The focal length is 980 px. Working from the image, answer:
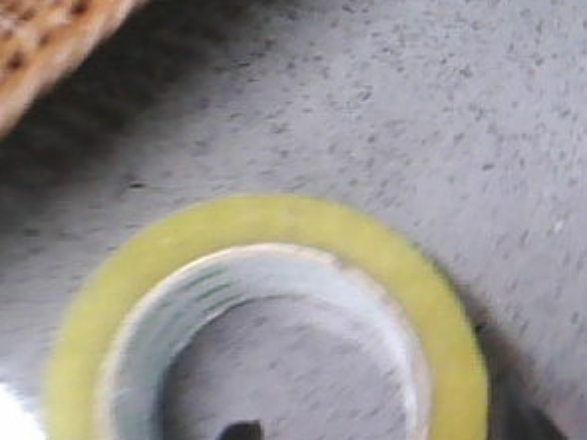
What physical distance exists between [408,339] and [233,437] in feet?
0.477

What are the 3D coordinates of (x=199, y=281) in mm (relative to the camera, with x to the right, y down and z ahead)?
(-25, 17, 265)

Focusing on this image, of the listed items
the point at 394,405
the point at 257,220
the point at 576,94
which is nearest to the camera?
the point at 257,220

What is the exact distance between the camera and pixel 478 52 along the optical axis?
1.044 feet

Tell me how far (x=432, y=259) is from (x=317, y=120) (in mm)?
59

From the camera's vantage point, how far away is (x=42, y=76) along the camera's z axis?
254 millimetres

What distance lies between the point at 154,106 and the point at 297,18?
0.181ft

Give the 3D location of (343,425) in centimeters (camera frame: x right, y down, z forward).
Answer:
(1.5, 6.0, 28.9)

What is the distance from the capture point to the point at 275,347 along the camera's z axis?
29.7cm

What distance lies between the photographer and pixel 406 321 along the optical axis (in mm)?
248

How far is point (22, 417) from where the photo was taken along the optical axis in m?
0.296

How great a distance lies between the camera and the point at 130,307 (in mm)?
255

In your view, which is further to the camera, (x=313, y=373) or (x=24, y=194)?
(x=24, y=194)

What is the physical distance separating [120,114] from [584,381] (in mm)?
167

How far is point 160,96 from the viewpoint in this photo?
32.2 cm

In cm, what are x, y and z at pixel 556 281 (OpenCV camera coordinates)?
(8.0, 1.9, 29.5)

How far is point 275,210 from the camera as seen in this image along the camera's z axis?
0.849 feet

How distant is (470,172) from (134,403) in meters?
0.125

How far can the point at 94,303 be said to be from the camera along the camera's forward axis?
0.838ft

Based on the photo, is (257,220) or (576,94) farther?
(576,94)

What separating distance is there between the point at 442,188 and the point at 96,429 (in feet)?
0.421

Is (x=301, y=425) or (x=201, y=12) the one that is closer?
(x=301, y=425)

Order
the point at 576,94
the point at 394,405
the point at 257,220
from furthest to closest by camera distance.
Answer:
1. the point at 576,94
2. the point at 394,405
3. the point at 257,220
